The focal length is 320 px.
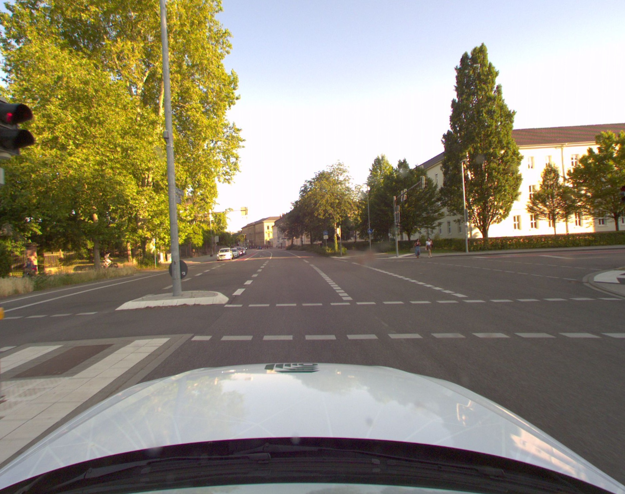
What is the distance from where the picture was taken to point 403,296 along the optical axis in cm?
942

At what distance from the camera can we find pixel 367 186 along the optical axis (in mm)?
41259

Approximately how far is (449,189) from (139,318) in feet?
121

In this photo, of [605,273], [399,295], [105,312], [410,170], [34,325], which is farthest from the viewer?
[410,170]

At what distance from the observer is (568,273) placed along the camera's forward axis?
570 inches

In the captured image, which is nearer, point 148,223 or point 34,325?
point 34,325

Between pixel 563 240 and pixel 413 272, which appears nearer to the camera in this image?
pixel 413 272

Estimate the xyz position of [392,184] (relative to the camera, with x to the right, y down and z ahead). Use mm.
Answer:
(9732, -7795, 41339)

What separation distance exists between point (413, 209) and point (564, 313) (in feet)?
104

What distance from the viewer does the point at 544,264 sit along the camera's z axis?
59.9 feet

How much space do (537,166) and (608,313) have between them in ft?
160

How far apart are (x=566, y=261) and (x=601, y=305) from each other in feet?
45.8

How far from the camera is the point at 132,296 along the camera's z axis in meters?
10.8

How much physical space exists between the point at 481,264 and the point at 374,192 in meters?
31.2

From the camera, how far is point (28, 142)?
133 inches

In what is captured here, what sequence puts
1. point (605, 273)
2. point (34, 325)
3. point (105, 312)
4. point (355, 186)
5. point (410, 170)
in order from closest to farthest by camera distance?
point (34, 325) → point (105, 312) → point (605, 273) → point (355, 186) → point (410, 170)

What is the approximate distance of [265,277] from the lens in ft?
50.8

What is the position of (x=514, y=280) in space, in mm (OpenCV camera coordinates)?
(7371, 1196, 12639)

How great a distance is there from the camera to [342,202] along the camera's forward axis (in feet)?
121

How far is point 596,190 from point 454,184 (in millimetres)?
13252

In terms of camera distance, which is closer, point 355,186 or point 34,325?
point 34,325

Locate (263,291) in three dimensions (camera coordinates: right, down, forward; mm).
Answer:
(-1632, 1440, 10515)

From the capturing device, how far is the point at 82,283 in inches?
652
